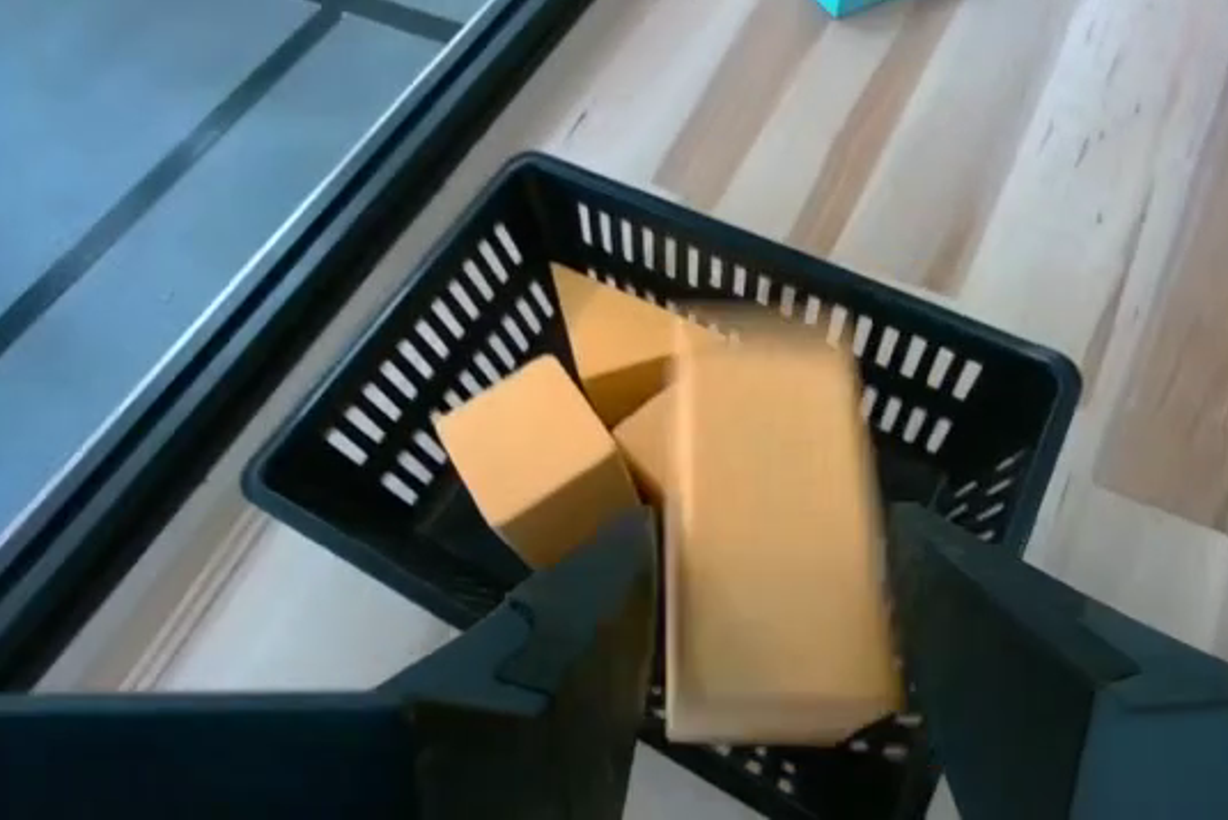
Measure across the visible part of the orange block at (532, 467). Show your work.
Physical span ≈ 3.0 cm
Opposite edges: (475, 502), (603, 425)
Apparent span = √((603 - 475)² + (502 - 425)²) = 149 px
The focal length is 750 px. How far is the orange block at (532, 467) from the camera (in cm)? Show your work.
Depth = focal length × physical span / apparent span = 750 × 3.0 / 149 = 15.1 cm
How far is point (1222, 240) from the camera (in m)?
0.243
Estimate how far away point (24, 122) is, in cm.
166.7
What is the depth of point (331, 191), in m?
0.256
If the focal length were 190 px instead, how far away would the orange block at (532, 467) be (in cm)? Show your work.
Depth = focal length × physical span / apparent span = 190 × 3.0 / 149 = 3.8 cm
